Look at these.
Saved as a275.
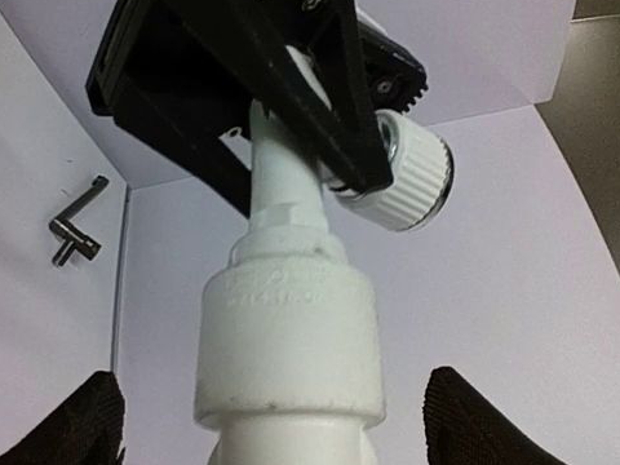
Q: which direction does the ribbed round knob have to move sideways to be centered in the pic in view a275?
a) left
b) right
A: a
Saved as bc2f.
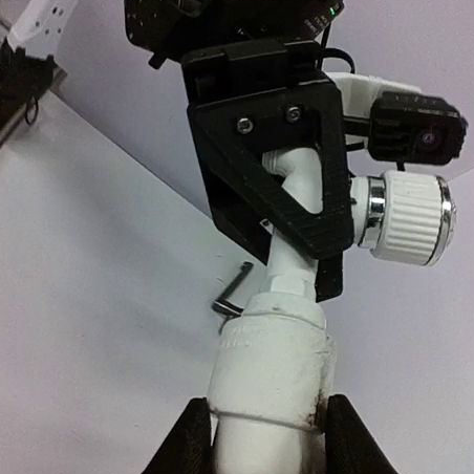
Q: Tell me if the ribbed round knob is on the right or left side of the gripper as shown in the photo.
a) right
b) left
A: a
